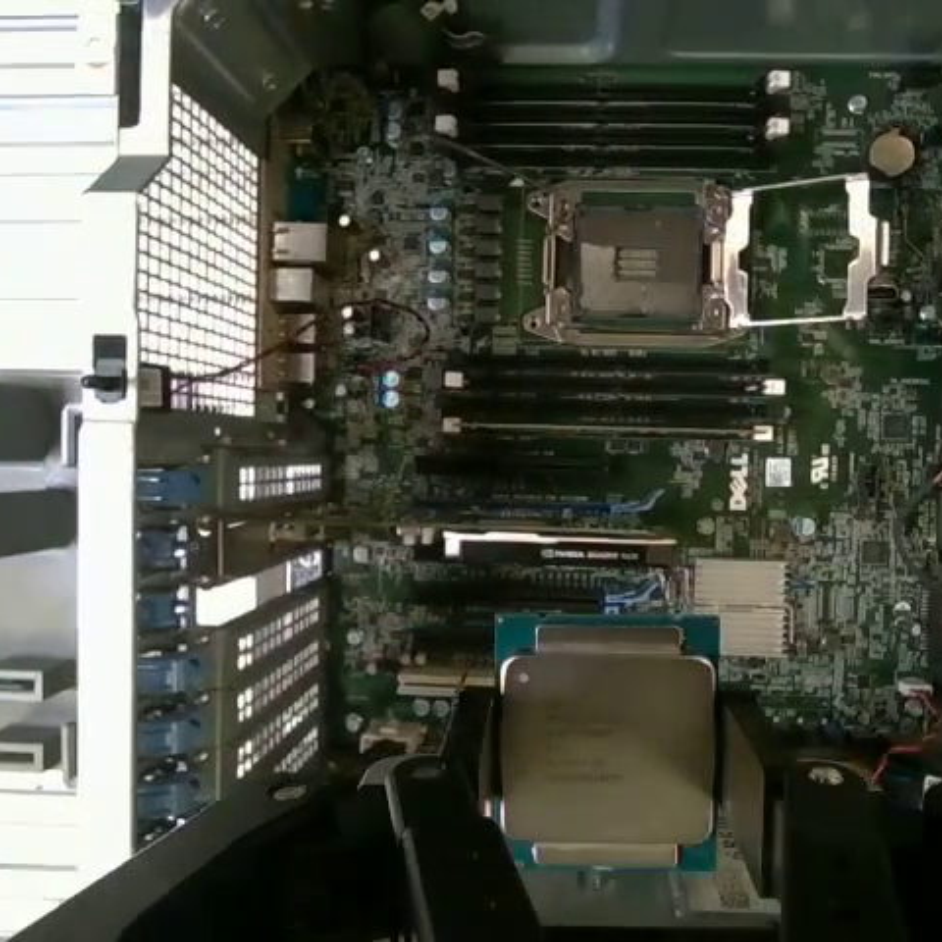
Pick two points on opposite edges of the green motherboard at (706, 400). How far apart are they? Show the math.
Real span ≈ 29.2 cm
Endpoints: (316, 411), (940, 394)
Apparent span = √((940 − 316)² + (411 − 394)²) = 624 px
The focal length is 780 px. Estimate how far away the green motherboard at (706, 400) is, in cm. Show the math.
Depth = focal length × real span ÷ apparent span = 780 × 29.2 ÷ 624 = 36.5 cm
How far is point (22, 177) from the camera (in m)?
0.396
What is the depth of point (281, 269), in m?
0.340
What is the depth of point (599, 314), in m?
0.360
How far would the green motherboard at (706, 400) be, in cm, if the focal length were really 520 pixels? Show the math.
Depth = focal length × real span ÷ apparent span = 520 × 29.2 ÷ 624 = 24.3 cm
